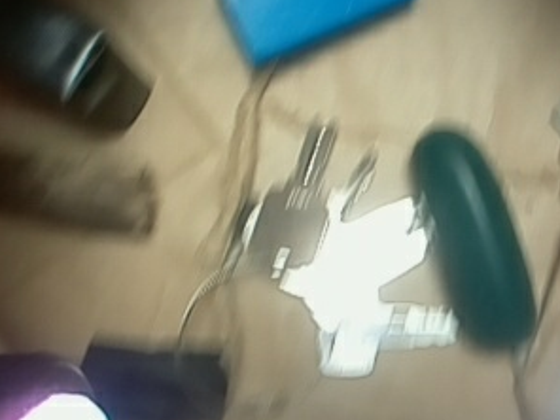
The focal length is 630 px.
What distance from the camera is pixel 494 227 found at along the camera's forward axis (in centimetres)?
18.4

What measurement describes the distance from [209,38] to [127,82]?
3.5cm

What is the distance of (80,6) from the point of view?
0.697 feet

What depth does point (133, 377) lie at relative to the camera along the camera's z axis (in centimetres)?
20.3

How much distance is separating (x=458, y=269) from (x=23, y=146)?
0.146m

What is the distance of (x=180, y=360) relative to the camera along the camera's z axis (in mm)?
203

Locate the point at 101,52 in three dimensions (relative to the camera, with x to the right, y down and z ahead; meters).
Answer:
(-0.050, -0.043, 0.172)

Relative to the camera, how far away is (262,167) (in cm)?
20.7

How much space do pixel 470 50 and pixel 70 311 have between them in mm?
158

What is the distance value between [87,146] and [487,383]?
151 mm

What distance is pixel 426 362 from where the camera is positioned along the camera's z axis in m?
0.201

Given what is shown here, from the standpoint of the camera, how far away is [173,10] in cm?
21.2

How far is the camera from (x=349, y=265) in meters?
0.204

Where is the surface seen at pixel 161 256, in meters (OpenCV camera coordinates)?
(-0.038, 0.015, 0.206)

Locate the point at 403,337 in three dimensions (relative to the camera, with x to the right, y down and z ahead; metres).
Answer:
(0.040, 0.041, 0.201)

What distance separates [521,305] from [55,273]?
14.7cm

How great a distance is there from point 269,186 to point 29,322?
89mm

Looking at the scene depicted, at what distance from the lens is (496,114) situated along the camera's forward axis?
20.5cm
